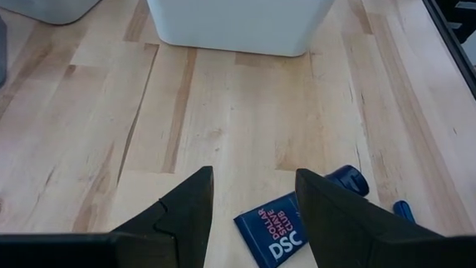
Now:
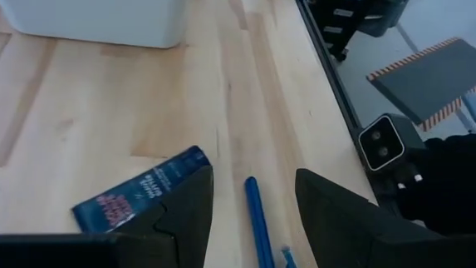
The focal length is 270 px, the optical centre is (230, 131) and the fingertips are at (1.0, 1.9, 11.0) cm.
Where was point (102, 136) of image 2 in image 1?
[249, 147]
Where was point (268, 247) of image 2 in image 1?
out of view
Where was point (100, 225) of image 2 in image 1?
[262, 238]
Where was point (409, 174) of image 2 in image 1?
out of view
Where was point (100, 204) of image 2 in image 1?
[261, 217]
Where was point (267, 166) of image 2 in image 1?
[415, 190]
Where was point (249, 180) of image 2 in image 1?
[400, 204]
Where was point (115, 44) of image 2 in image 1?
[246, 53]
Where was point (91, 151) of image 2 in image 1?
[242, 163]
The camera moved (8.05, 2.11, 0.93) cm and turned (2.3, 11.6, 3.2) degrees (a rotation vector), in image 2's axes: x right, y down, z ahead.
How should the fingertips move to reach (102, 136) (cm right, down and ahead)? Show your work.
Same point in image 1: (249, 147)
Lens distortion: small
Corrected for the turn = (249, 147) rotated by (-2.3, -11.6, -3.2) degrees = (195, 159)
Disparity in x = 195 - 102 = 93 px
Pixels from centre = 195 - 230 = -35 px
Depth = (focal length * move right - pixels from centre * move ahead) / disparity = (270 * 8.05 - (-35) * 0.93) / 93 = (2173.5 - (-32.55)) / 93 = 2206.05 / 93 = 23.7 cm
Right of the camera = (x - centre x) * depth / focal length = (102 - 230) * 23.7 / 270 = -11.2 cm
Down from the camera = (y - centre y) * depth / focal length = (136 - 131) * 23.7 / 270 = 0.4 cm
From the fingertips = (right, down, depth) - fingertips = (-11.2, 0.4, 23.7) - (1.0, 1.9, 11.0) = (-12.2, -1.5, 12.7) cm
Would closing now pinch that exact spot? no
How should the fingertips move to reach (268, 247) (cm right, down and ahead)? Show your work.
Same point in image 1: out of view, so can't triangulate
Depth: about 20.0 cm
Right of the camera = (x - centre x) * depth / focal length = (268 - 230) * 20.0 / 270 = 2.8 cm
Down from the camera = (y - centre y) * depth / focal length = (247 - 131) * 20.0 / 270 = 8.6 cm
From the fingertips = (right, down, depth) - fingertips = (2.8, 8.6, 20.0) - (1.0, 1.9, 11.0) = (1.8, 6.7, 9.0) cm
Would closing now pinch that exact spot? no
